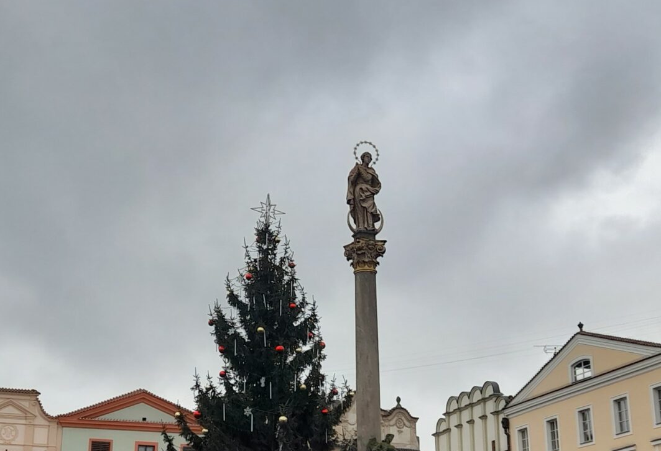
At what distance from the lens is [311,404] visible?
35.3 metres

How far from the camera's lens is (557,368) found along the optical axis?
47.3 metres

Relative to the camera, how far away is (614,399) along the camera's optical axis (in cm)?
4346

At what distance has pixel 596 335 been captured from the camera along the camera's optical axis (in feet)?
150

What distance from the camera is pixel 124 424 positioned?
54212 mm

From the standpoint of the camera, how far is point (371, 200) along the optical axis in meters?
28.9

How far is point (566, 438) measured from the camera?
149 ft

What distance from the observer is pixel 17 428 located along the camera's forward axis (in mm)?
51986

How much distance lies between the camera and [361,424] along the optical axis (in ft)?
82.0

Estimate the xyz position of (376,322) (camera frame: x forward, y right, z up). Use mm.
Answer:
(26677, 1163, -2548)

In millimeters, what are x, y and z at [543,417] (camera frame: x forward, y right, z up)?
(47079, 9582, -8769)

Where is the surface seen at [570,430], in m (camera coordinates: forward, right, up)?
(45.21, 10.38, -8.98)
